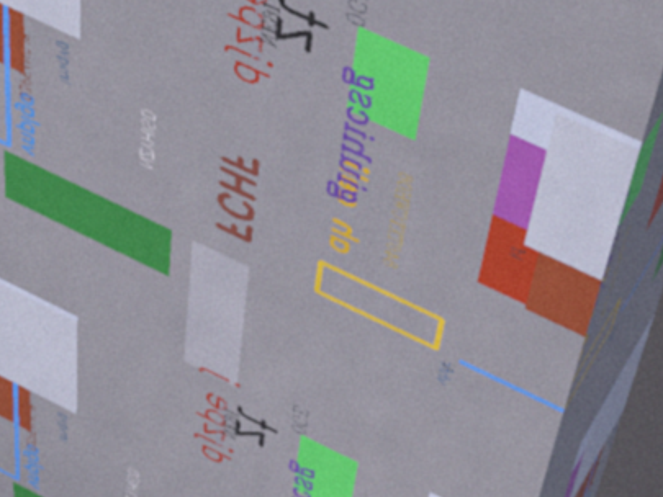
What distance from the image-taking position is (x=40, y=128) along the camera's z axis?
0.347m

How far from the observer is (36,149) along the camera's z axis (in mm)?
351

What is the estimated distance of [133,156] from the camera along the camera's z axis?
0.341 meters

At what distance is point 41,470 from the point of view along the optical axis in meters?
0.419

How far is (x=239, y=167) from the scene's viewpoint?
331mm

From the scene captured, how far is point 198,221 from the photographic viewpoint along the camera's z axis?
1.130ft

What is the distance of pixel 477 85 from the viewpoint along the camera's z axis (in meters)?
0.296

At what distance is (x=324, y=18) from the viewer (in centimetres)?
30.1
